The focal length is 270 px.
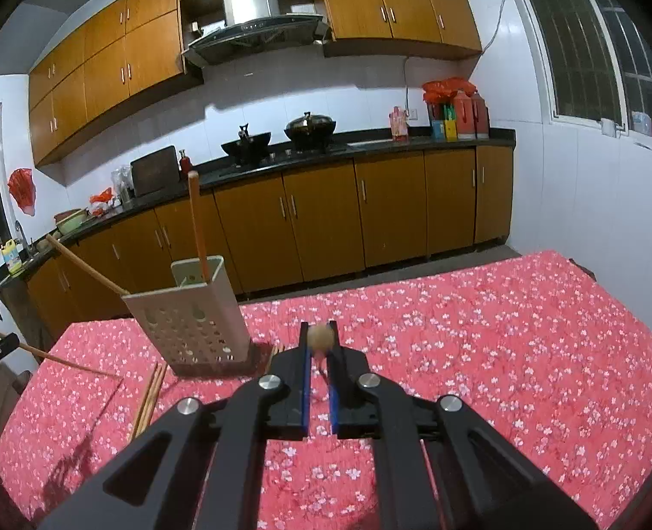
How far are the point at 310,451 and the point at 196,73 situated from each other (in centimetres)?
200.9

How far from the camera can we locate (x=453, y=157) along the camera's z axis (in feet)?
4.41

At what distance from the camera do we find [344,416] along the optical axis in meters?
0.07

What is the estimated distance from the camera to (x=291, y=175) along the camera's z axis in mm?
1296

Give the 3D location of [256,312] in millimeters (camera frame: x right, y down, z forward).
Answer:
(-116, 80, 425)

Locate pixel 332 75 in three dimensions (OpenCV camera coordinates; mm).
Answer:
(53, -1348, 1539)

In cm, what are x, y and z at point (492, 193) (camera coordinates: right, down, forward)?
(112.3, -47.5, 147.9)

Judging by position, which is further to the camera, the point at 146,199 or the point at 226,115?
the point at 226,115

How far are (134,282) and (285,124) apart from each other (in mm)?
1500

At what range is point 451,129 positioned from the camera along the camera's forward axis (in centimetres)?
157.5

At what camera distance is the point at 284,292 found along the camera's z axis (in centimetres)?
161.9

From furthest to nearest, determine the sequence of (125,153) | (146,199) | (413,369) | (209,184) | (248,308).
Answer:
(125,153)
(146,199)
(209,184)
(248,308)
(413,369)

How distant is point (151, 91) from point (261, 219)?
1195mm

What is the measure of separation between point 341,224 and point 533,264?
43.84 inches

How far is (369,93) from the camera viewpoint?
5.327ft

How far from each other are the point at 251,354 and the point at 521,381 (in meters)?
0.34

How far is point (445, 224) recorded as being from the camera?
154.3cm

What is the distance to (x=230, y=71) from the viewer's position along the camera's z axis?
1.42 meters

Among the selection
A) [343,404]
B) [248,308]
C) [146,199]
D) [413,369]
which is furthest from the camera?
[146,199]

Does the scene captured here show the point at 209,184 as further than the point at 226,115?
No

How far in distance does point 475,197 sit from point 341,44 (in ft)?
4.30

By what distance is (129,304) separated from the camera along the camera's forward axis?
9.56 inches

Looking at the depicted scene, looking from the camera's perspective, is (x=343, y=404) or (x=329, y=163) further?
(x=329, y=163)
